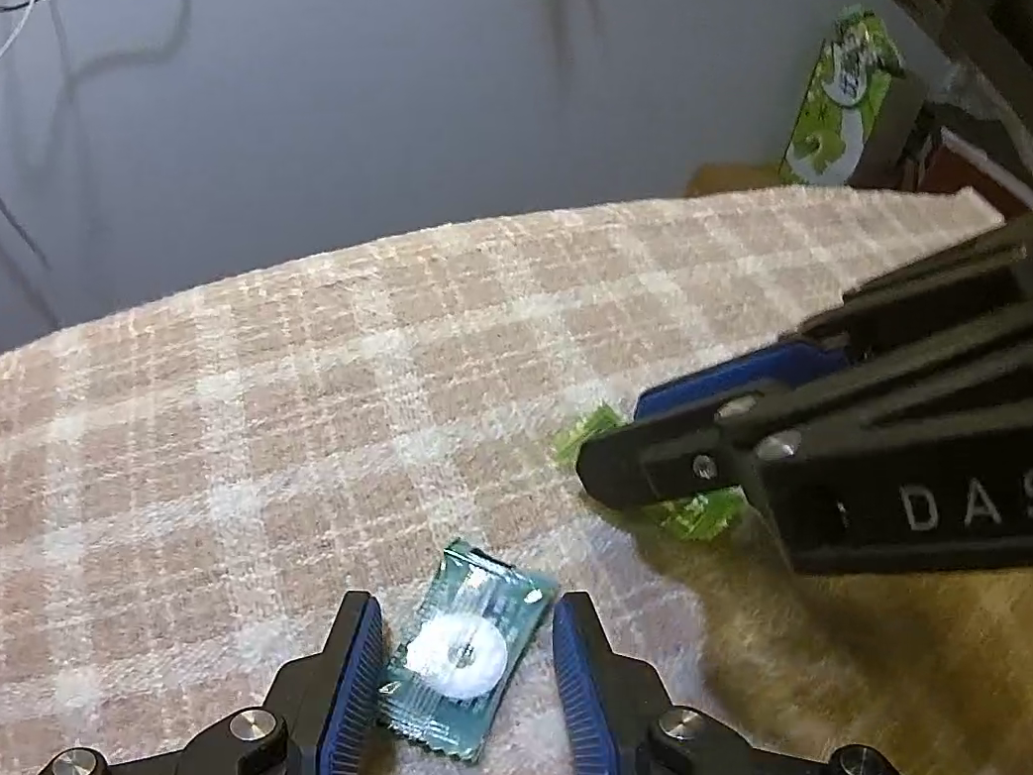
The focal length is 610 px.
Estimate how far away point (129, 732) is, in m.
0.105
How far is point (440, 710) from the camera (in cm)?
11.2
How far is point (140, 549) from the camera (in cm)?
13.0
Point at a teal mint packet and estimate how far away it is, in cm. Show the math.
Pixel: (476, 619)
Edges: (412, 626), (512, 674)
Span in pixels = √((512 − 412)² + (674 − 626)²) = 111 px
Actual span ≈ 2.3 cm
Distance from the camera = focal length × actual span ÷ span in pixels = 610 × 2.3 ÷ 111 = 12.6 cm
